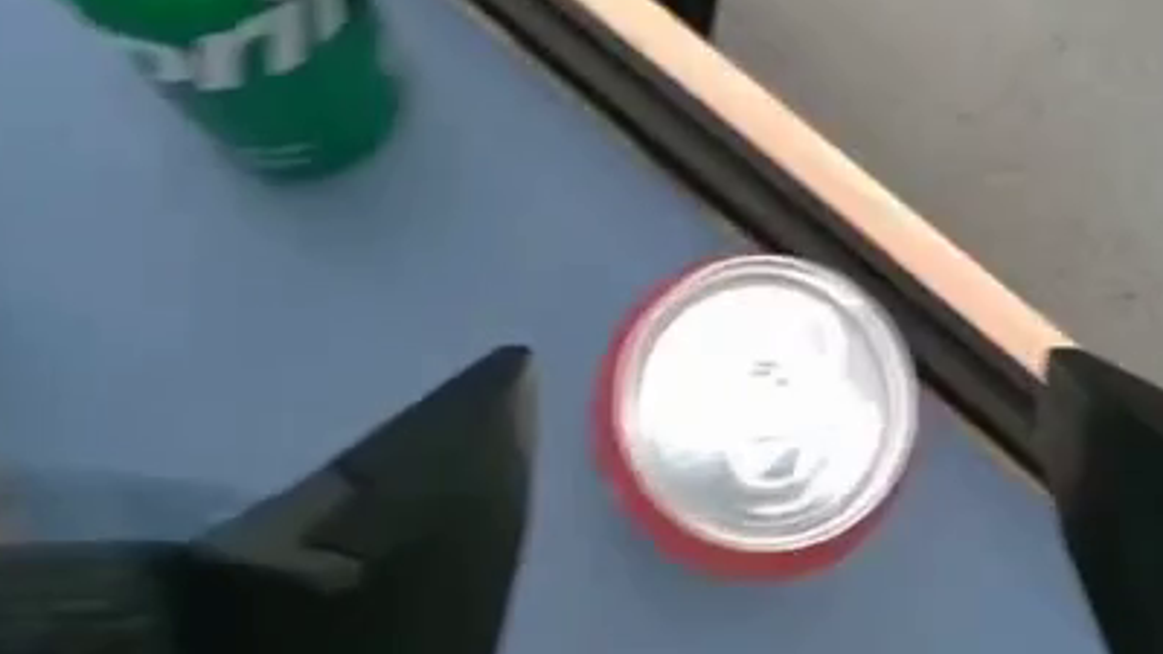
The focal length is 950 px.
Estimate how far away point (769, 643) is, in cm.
24.0
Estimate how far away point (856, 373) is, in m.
0.14
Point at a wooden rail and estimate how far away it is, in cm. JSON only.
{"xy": [646, 53], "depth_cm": 27.3}
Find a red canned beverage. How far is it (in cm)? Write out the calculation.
Location: (760, 417)
Edges: (658, 297), (863, 528)
Size in the image = √((863 − 658)² + (528 − 297)²) = 309 px
Physical size ≈ 4.3 cm
Distance from the camera = focal length × physical size / size in the image = 950 × 4.3 / 309 = 13.2 cm
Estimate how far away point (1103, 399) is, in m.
0.09
